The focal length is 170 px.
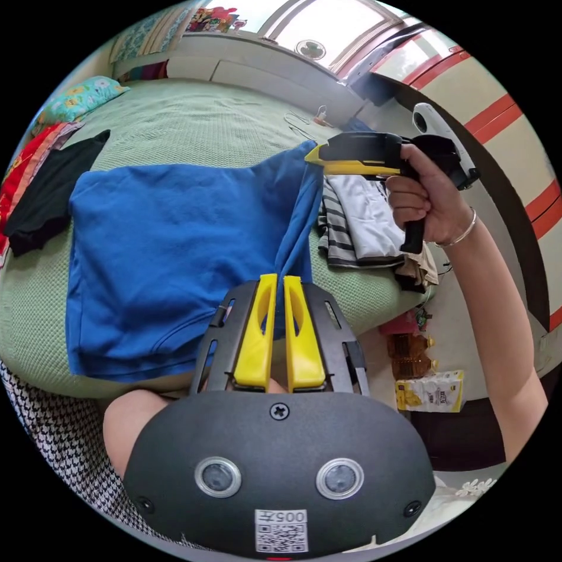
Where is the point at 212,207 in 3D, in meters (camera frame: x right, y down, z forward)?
(-0.137, -0.147, 0.295)

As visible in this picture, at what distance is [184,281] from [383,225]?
0.569 m

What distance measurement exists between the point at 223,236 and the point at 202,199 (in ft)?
0.330

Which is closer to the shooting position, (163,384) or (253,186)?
(163,384)

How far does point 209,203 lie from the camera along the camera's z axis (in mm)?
295

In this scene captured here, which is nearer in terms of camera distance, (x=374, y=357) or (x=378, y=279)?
(x=378, y=279)

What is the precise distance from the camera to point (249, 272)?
10.94 inches

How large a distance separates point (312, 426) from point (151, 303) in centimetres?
24.5

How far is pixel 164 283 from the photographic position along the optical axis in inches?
8.22

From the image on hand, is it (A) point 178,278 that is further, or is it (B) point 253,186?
(B) point 253,186

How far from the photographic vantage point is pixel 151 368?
0.179 m

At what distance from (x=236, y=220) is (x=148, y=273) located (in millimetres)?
189

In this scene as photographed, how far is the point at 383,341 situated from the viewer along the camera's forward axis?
1.354 m

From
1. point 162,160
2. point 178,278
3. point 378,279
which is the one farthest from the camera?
point 378,279

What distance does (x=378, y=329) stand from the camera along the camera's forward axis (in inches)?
53.48

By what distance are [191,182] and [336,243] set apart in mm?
361

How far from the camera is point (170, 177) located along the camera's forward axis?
256 mm

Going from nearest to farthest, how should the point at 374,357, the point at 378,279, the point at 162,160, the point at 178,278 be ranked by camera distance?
1. the point at 178,278
2. the point at 162,160
3. the point at 378,279
4. the point at 374,357

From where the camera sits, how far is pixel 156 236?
0.223m

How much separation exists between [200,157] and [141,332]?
1.364ft

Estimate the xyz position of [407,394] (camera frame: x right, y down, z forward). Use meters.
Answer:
(1.241, 1.100, 1.097)

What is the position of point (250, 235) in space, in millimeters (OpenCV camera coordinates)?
(-60, -89, 314)

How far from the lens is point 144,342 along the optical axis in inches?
6.97
